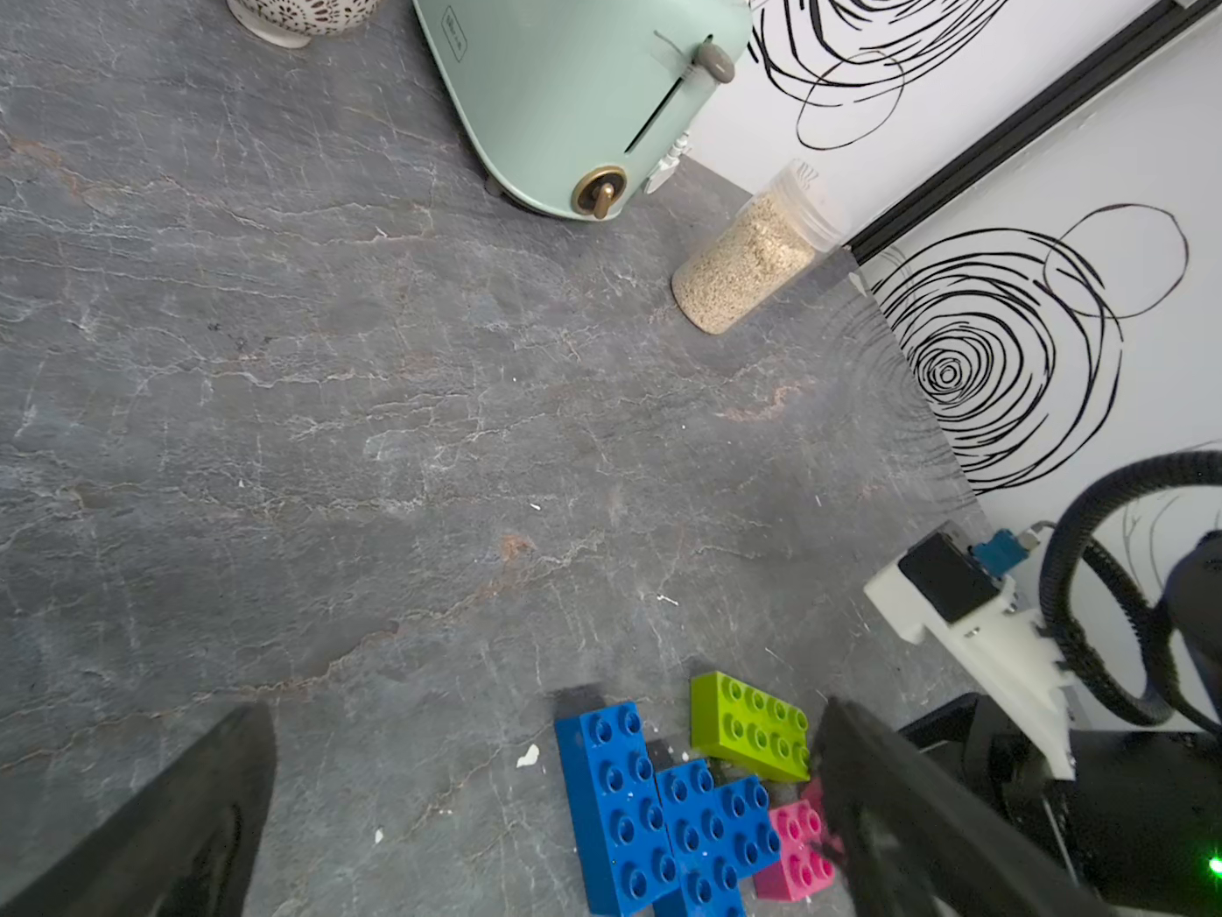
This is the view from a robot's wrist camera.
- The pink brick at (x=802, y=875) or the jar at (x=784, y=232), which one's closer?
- the pink brick
